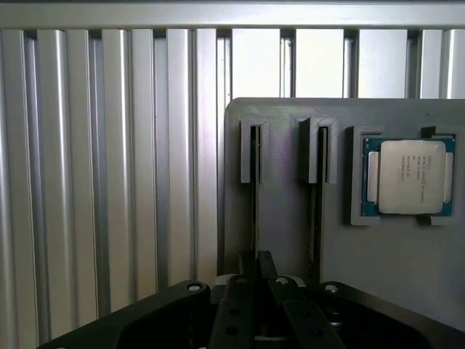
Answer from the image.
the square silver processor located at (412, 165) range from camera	16 cm
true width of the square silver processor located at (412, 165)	4 cm
